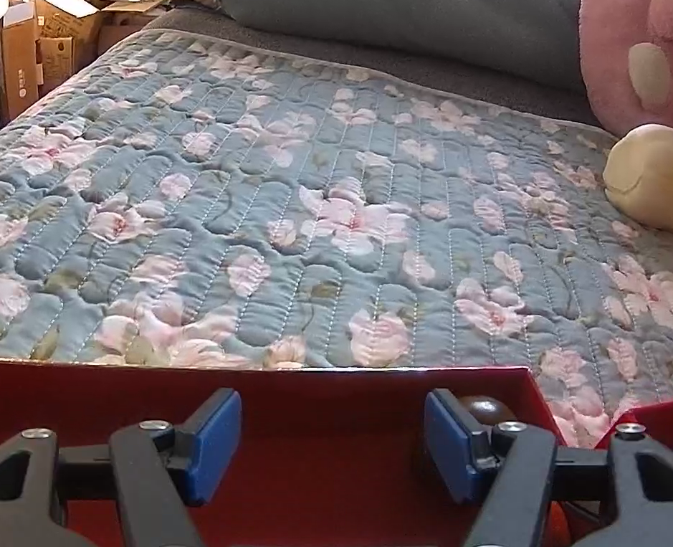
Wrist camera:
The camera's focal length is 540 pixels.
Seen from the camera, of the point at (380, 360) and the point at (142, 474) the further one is the point at (380, 360).
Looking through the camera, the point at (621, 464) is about 0.079 m away.
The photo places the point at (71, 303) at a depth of 0.220 m.
